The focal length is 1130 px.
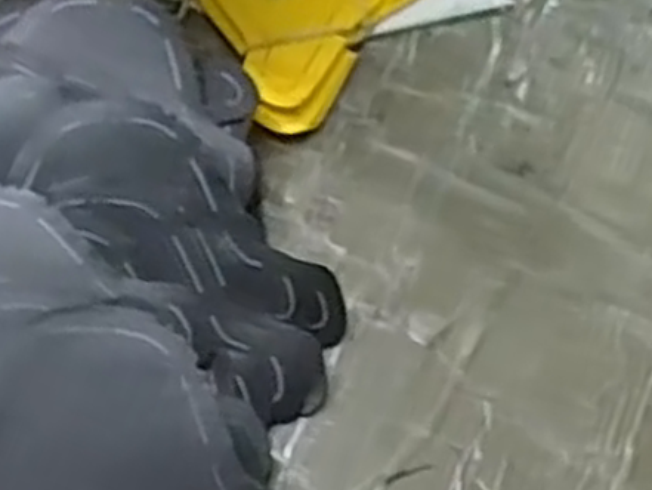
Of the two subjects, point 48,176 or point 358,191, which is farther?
point 358,191

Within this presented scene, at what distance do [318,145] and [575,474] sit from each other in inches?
6.47

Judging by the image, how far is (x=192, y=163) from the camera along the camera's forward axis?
16.27 inches

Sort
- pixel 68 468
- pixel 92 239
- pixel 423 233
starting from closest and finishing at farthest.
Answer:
pixel 68 468, pixel 92 239, pixel 423 233

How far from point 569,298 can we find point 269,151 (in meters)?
0.131

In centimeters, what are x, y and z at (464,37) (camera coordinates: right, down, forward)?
(6.1, -9.1, 50.3)

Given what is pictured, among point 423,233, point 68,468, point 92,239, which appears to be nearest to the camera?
point 68,468

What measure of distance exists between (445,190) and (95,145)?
14.2cm

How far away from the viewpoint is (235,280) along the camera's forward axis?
1.321ft

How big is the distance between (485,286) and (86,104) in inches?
6.45

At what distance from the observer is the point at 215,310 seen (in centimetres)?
39.5

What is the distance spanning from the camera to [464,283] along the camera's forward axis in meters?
0.434

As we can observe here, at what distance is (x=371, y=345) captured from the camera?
1.358ft

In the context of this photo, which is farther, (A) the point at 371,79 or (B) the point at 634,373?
(A) the point at 371,79

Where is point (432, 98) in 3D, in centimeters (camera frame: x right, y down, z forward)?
(4.5, -6.2, 48.2)

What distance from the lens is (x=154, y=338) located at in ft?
1.168

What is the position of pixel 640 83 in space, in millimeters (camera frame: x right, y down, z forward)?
(135, -69, 494)

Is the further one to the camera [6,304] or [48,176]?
[48,176]

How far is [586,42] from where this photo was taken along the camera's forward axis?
50.6 cm

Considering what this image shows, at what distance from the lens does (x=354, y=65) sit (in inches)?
19.12

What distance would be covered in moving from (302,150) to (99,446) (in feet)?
0.549

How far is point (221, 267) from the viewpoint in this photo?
40.3 cm

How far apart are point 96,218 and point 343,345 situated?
0.328 feet
